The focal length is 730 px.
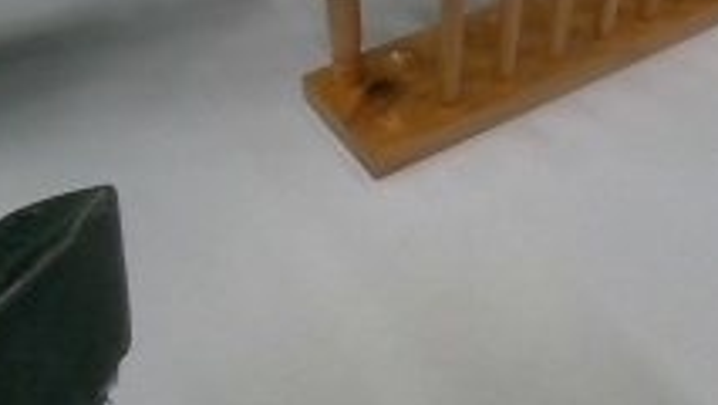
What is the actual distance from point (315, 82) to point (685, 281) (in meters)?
0.18

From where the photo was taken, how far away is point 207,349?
10.16 inches

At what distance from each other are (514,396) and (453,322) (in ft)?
0.11

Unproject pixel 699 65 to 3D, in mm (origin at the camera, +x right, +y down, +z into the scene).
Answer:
(169, -67, 350)

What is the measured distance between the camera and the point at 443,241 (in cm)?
28.4

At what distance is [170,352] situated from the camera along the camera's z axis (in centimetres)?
25.8

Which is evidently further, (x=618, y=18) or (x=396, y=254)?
(x=618, y=18)

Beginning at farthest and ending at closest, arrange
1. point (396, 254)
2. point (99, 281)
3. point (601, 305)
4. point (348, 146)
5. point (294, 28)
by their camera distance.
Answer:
point (294, 28) > point (348, 146) > point (396, 254) > point (601, 305) > point (99, 281)

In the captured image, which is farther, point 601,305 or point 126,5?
point 126,5

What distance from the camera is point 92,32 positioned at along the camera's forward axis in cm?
41.1

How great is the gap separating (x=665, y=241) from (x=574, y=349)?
6.4 cm

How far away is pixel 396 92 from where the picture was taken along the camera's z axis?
1.075ft

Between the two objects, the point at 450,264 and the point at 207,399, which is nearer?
the point at 207,399

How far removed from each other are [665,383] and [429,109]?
147 mm

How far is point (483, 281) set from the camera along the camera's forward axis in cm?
26.8

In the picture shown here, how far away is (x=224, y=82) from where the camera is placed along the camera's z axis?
36.8cm

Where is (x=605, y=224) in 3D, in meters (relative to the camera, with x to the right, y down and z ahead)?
(0.097, 0.009, 0.283)

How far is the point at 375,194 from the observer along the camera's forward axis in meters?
0.30

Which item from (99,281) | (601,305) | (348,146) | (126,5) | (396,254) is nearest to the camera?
(99,281)

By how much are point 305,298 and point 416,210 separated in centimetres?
5.9

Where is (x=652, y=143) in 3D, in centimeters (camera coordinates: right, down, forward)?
(12.9, -2.6, 31.4)

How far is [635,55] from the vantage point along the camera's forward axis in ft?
1.15

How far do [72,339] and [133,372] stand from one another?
186 mm
